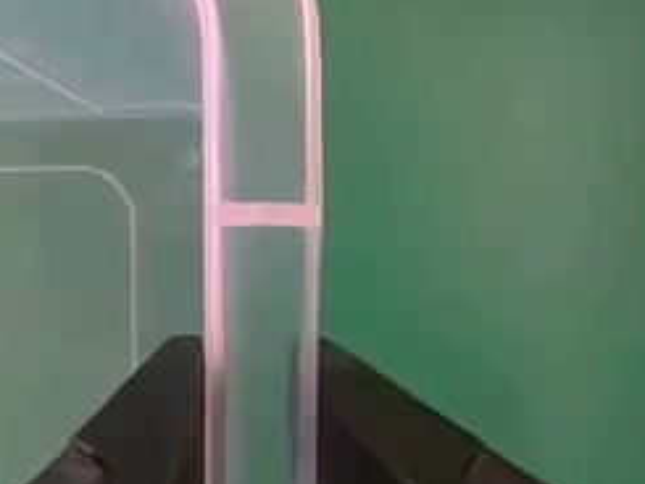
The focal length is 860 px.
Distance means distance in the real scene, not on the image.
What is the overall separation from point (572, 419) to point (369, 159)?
0.275 feet

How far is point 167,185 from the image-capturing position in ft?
0.72

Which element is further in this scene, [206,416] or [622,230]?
[622,230]

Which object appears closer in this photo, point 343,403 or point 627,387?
point 343,403

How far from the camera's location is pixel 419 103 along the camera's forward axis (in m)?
0.23

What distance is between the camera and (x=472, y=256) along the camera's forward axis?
0.751 ft

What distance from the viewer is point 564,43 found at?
227mm

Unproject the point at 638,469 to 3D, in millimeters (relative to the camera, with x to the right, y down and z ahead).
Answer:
(78, 57, 232)

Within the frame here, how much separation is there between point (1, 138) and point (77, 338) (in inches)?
2.31

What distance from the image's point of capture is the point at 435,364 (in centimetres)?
23.0

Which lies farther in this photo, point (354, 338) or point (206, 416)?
point (354, 338)

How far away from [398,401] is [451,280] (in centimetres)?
14.3

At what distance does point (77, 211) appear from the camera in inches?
8.75

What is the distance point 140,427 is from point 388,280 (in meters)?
0.16

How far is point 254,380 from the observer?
9.1 centimetres

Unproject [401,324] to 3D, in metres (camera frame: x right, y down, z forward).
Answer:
(0.019, 0.022, 0.230)

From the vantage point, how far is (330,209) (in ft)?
0.75

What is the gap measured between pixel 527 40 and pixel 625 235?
5.5 centimetres

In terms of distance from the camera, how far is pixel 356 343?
0.23 meters

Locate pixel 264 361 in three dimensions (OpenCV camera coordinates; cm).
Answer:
(-0.6, 1.3, 9.1)
